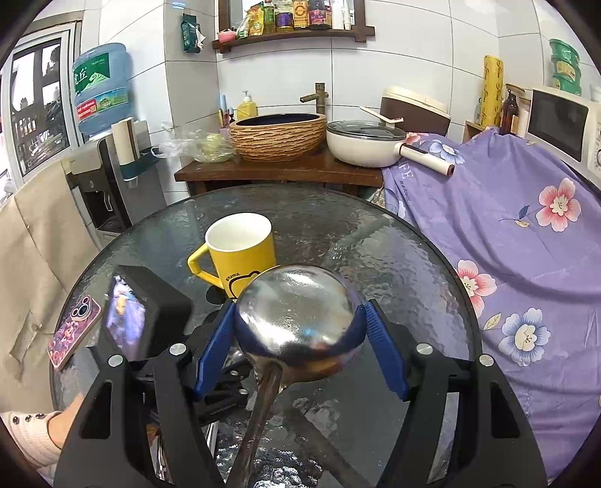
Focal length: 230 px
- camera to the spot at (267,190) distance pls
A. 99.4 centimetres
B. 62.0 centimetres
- B.
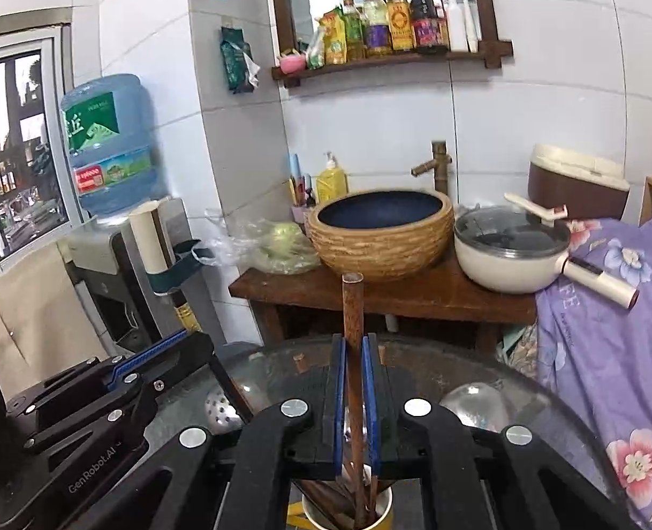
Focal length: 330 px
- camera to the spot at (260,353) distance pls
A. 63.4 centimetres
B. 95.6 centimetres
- A.
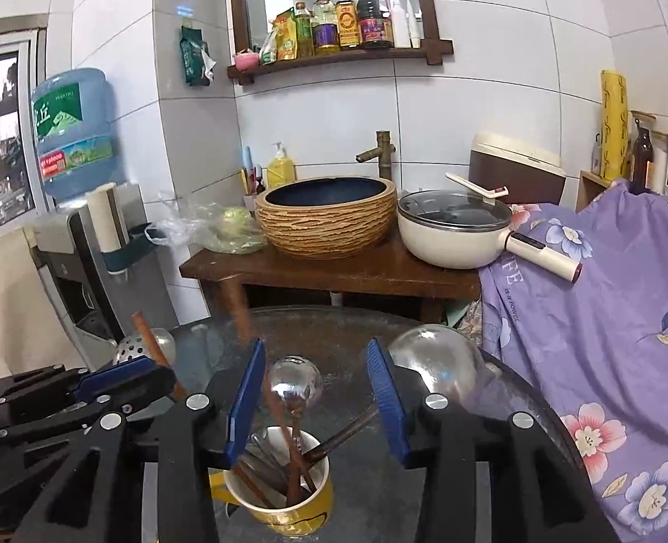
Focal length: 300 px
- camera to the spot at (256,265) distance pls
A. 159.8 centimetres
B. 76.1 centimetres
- B.
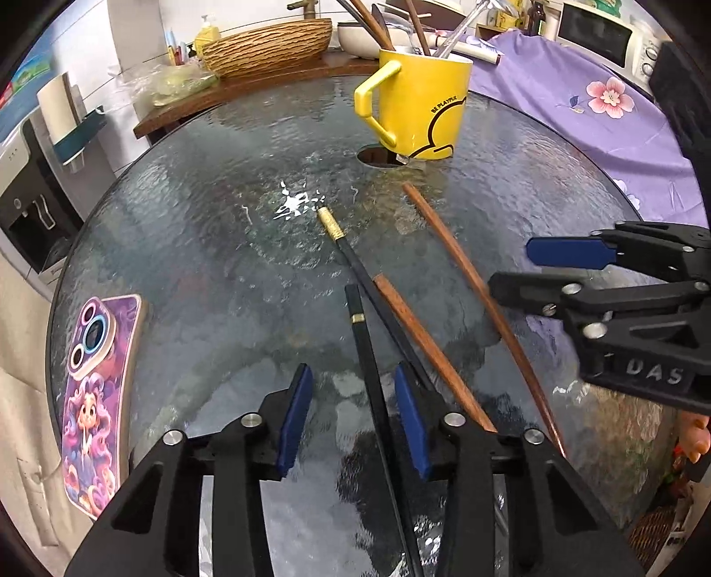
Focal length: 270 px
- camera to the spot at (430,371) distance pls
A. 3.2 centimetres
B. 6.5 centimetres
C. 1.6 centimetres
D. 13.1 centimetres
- D.
